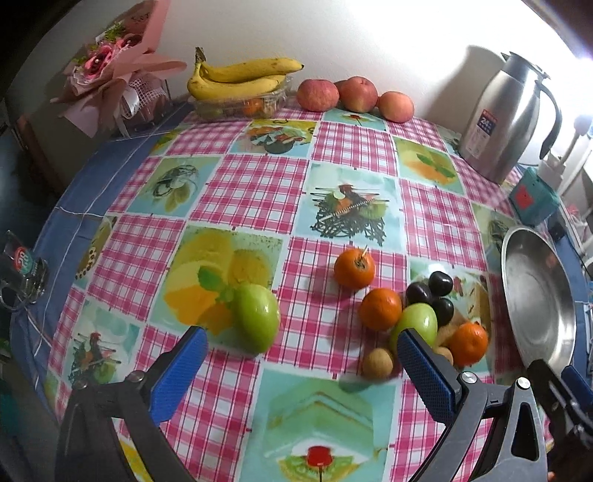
Q: Determine the distance from pixel (181, 243) to pixel (280, 171). In cm, please.
A: 15
Q: Which is nearer to the camera, would you say: pixel (340, 435) or pixel (280, 171)?
A: pixel (340, 435)
Q: Checking: how far is pixel (451, 274) from my camera right now in cm?
A: 21
Q: How far is pixel (340, 435) away from pixel (228, 195) in cm?
A: 27
Q: Estimate the camera's range to pixel (158, 143). In cm, please.
A: 32
Q: Pixel (181, 243) vs pixel (152, 422): is the first one farther from the camera? Answer yes or no.
A: yes
Q: Depth to pixel (228, 195), please. In cm, please.
A: 25
